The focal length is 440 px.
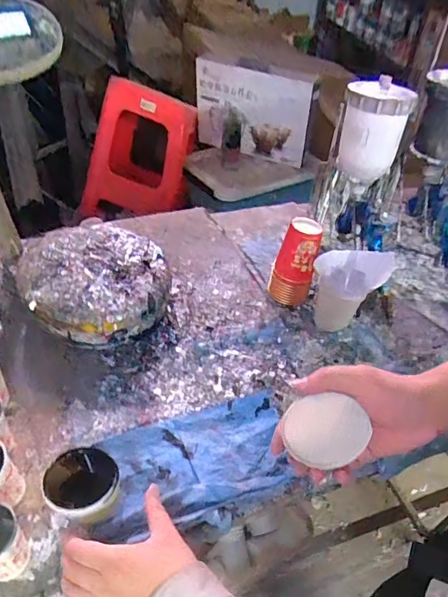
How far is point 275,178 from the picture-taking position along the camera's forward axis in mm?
1912

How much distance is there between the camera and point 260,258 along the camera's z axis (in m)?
0.887

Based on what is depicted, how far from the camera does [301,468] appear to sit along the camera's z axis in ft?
1.263

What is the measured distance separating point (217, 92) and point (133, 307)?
1.277 m

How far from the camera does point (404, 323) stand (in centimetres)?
74.4

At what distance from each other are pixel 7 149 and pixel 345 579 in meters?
1.630

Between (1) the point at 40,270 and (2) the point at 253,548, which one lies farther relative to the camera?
(2) the point at 253,548

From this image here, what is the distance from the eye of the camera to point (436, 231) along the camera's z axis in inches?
34.33

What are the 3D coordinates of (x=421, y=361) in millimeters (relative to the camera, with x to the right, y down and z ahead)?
(312, 108, 667)

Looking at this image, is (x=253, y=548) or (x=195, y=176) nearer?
(x=253, y=548)

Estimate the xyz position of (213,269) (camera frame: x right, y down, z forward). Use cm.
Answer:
(-1.6, -3.3, 86.6)

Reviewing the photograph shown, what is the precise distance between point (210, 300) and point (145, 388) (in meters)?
0.224

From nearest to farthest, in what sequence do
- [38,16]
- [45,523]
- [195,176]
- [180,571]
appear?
[180,571], [45,523], [38,16], [195,176]

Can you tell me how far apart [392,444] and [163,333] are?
0.434m

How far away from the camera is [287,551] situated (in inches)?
40.62

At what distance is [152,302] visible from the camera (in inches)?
27.33

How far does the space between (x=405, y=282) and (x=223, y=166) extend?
1.208 meters

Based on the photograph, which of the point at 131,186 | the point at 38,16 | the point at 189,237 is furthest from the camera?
the point at 131,186

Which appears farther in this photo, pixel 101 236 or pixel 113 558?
pixel 101 236

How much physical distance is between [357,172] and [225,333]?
33.6 cm

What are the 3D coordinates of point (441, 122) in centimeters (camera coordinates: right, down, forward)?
(34.7, -25.2, 77.6)

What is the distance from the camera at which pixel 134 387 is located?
63.7 centimetres

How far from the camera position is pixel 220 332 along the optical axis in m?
0.733
